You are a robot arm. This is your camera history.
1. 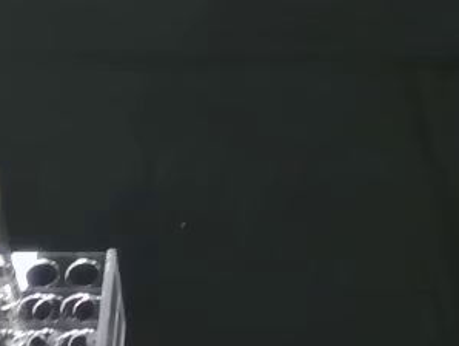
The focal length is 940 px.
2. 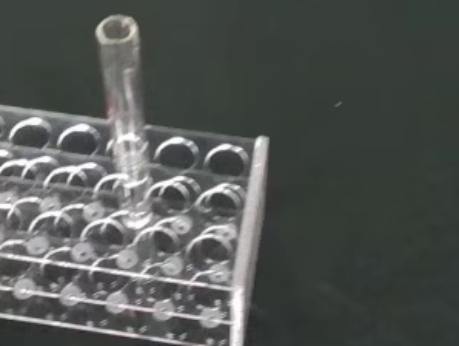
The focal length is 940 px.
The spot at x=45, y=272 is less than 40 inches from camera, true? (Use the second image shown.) Yep.
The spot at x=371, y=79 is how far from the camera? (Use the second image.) About 22.1 inches.
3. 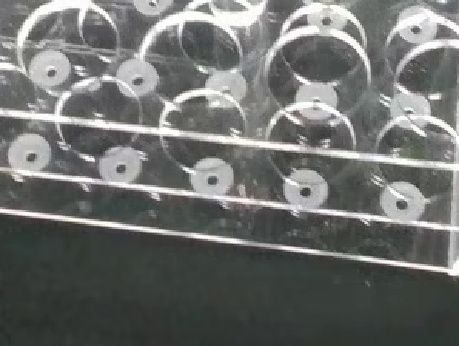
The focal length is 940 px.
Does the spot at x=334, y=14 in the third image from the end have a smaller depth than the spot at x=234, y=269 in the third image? Nope.
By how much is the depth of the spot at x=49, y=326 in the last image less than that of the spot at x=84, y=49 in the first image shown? 22.2 inches.
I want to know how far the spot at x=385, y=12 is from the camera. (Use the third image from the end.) About 33.1 inches.
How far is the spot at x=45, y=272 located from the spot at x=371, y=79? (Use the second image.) About 8.9 inches.
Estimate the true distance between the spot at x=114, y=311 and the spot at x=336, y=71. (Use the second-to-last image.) About 7.9 inches.
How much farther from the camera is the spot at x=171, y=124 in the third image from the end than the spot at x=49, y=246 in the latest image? 19.4 inches.
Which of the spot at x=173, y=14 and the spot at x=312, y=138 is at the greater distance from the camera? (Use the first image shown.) The spot at x=173, y=14.
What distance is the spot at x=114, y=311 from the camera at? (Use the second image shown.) About 18.6 inches.
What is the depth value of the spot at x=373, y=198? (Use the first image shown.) About 26.8 inches.
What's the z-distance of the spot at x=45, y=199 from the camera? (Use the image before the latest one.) About 18.2 inches.
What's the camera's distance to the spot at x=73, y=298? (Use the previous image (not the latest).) About 18.6 inches.
